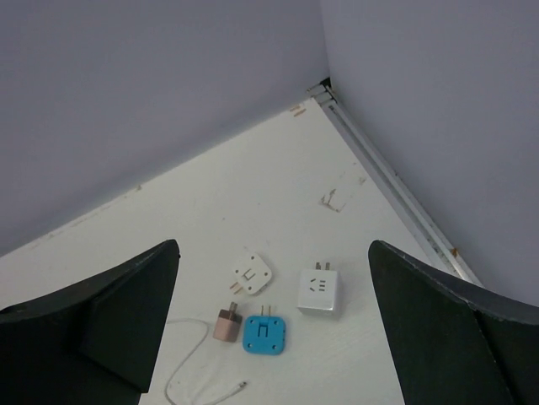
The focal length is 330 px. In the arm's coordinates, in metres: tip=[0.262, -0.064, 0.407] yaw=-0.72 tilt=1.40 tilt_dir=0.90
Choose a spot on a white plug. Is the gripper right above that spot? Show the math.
White plug: at (318, 297)
Going straight down, the gripper lands at: (349, 351)
Offset right in the image ≈ -0.032 m
Offset up in the image ≈ 0.067 m
Image right, in the arm's axes = (cos(yaw), sin(yaw)) = (cos(-0.72), sin(-0.72)) = (0.752, -0.659)
Image up, in the arm's axes = (-sin(yaw), cos(yaw)) = (0.659, 0.752)
Move = offset right × image right + offset up × image up = -0.032 × (0.752, -0.659) + 0.067 × (0.659, 0.752) = (0.020, 0.071) m
New position = tip + move = (0.262, -0.064) + (0.020, 0.071) = (0.282, 0.007) m
Distance to move = √(0.020² + 0.071²) = 0.074 m
Lined up (within 0.02 m)? 0.074 ≥ 0.02, so no
